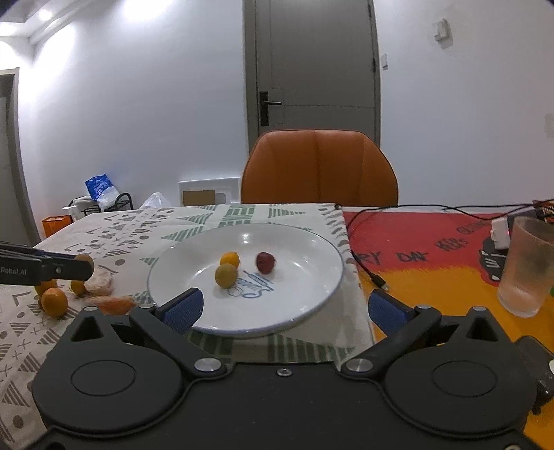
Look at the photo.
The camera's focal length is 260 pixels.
Input: How much is the width of the yellow fruit at <225, 274>? Report lengths in centimeters. Just the number.
Output: 2.4
Input: Which one is closer up, the red fruit at <264, 260> or the white plate?
Output: white plate
